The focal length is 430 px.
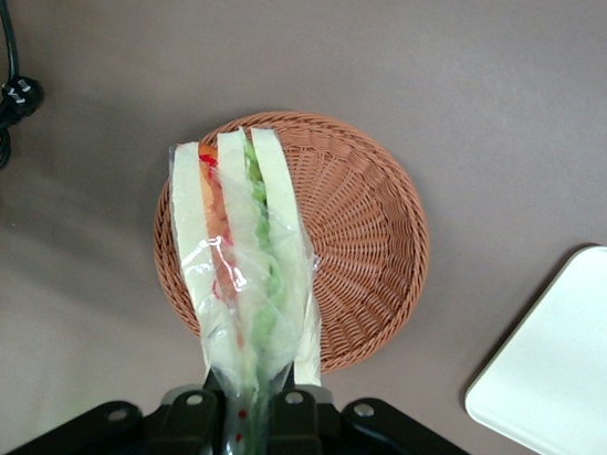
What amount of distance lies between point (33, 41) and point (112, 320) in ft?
1.128

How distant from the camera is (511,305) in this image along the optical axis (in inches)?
19.94

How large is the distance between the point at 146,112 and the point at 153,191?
0.091 meters

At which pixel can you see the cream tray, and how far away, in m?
(581, 376), 0.522 m

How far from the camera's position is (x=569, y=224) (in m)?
0.473

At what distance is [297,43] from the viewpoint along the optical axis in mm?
445

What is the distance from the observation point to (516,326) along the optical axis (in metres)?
0.514

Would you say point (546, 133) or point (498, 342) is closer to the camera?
point (546, 133)

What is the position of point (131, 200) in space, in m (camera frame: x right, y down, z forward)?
(-0.206, -0.032, 0.512)

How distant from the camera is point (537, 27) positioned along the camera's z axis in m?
0.421

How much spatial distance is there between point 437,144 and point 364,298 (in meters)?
0.194

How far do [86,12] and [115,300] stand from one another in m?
0.340

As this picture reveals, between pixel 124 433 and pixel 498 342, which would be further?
pixel 498 342

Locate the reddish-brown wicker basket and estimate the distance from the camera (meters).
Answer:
[365,229], 0.482 meters

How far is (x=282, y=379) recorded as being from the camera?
13.1cm

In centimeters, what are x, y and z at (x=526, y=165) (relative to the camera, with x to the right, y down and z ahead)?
(24.2, -6.8, 45.9)

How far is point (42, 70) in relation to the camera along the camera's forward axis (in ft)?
1.565

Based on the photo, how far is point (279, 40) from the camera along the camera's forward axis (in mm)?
446

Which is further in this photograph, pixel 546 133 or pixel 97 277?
pixel 97 277
